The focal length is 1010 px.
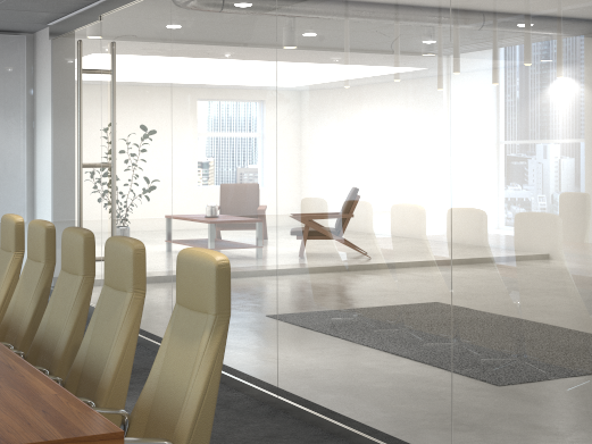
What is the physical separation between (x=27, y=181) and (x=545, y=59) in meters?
9.76

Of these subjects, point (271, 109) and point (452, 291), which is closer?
point (452, 291)

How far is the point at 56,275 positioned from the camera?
12.4 metres

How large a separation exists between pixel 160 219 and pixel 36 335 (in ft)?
11.4

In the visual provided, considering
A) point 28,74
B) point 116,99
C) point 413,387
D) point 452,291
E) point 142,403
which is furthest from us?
point 28,74

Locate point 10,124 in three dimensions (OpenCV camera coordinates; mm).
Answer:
(-3747, -1280, 12996)

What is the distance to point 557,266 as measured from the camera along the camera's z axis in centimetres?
487

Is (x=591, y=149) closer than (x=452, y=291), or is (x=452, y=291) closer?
(x=591, y=149)

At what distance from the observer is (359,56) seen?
6.27 m

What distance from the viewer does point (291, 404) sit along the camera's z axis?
23.5 ft

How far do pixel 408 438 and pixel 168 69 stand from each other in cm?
440

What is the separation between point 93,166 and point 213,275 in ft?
23.0

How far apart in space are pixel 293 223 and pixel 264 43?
137 centimetres

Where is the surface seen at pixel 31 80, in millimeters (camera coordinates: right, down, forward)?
(-3564, -1908, 13297)

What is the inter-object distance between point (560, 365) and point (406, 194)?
145cm

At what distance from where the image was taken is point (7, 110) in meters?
13.0

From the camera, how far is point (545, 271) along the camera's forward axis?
4.93 metres

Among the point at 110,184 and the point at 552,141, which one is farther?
the point at 110,184

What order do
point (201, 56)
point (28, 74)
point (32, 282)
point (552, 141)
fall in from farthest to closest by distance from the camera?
point (28, 74) → point (201, 56) → point (32, 282) → point (552, 141)

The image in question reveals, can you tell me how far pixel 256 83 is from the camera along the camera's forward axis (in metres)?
7.51

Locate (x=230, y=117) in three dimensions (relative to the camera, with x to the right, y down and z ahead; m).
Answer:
(-0.52, -0.83, 7.92)

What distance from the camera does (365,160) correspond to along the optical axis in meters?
6.26

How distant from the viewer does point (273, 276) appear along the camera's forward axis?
7.37 metres
